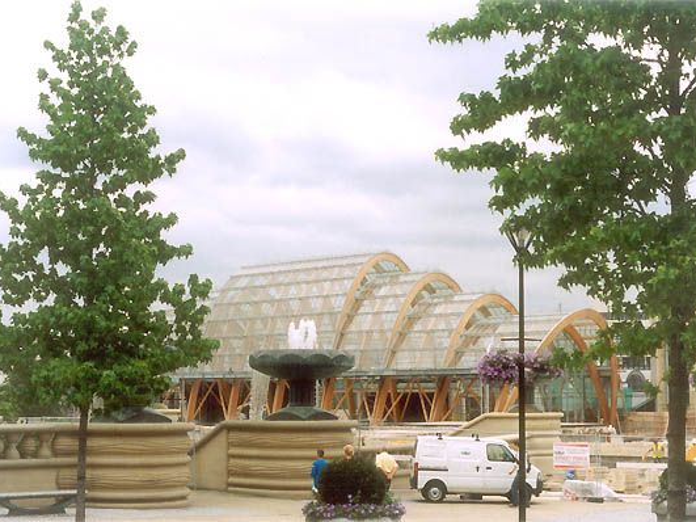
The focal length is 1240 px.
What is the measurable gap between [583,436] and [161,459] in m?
39.6

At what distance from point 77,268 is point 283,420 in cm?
919

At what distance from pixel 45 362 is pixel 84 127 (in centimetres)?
390

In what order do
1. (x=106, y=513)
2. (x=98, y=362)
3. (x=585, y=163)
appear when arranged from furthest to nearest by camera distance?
(x=106, y=513) > (x=98, y=362) > (x=585, y=163)

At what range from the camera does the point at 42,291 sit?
2028cm

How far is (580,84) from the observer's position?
16.3 metres

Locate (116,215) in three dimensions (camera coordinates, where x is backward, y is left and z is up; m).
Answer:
(-20.05, 3.76, 0.73)

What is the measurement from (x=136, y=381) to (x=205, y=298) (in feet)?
7.77

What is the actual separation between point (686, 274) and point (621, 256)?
1.37 m

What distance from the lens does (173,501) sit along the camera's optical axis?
1010 inches

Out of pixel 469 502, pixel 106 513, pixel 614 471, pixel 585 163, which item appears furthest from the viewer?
pixel 614 471

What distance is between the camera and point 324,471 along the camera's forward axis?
59.0ft

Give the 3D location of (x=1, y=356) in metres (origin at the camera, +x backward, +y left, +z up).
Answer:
(-19.78, 5.53, -1.52)

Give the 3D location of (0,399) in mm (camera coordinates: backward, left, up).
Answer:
(-25863, 7257, -2889)

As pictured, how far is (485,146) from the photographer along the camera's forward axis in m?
17.7

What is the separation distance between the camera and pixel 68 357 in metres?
20.0

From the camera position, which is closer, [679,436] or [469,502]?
[679,436]

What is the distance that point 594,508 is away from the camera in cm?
3068

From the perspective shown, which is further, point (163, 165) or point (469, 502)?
point (469, 502)

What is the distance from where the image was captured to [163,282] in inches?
834

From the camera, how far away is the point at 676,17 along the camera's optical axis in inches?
638

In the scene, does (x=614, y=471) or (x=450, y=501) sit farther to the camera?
(x=614, y=471)

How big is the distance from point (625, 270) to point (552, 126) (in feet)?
8.33
